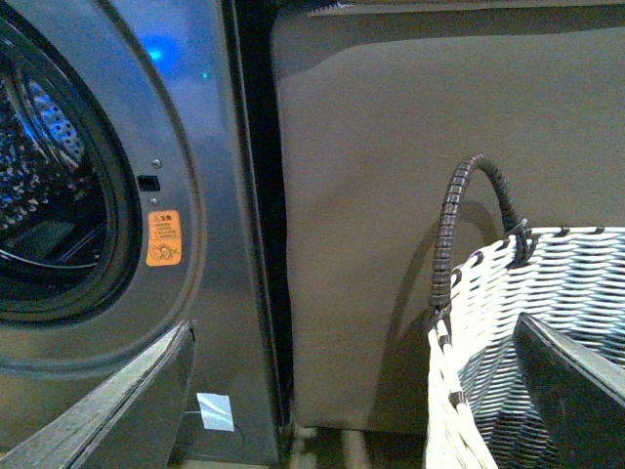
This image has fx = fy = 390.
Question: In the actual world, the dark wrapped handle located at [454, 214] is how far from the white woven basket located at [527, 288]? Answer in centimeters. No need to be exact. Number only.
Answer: 18

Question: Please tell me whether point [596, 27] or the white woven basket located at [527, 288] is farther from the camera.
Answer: white woven basket located at [527, 288]

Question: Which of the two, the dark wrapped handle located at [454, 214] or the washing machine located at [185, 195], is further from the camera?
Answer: washing machine

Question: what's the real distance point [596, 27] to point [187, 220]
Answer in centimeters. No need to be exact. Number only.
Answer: 36

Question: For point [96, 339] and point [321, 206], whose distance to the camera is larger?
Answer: point [96, 339]

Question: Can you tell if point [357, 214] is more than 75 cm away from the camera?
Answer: No

